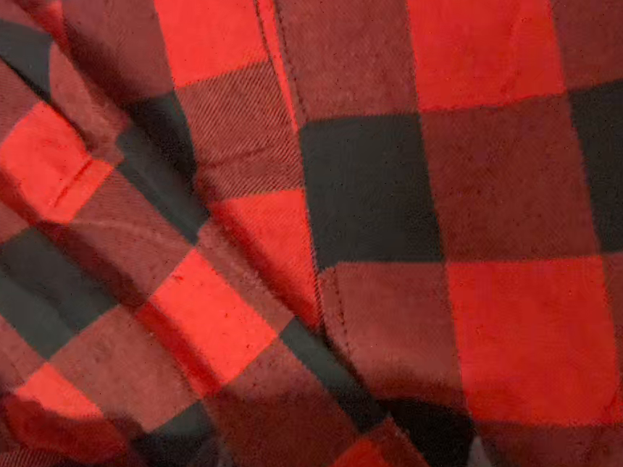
depth gap the surface at (184, 279) vs the surface at (468, 108):
1.4 inches
depth gap the surface at (289, 384) vs the surface at (601, 229):
1.4 inches
the surface at (198, 392) camera range:
6.6 inches
the surface at (333, 431) depth:
6.1 inches
line length the surface at (184, 279) to the surface at (198, 392):
1.4 inches
distance camera to the surface at (87, 209):
6.9 inches
3D distance between the surface at (468, 108) and the surface at (87, 209):
5.1 inches
Euclidean distance the surface at (333, 431) to the surface at (601, 229):
3.7 inches
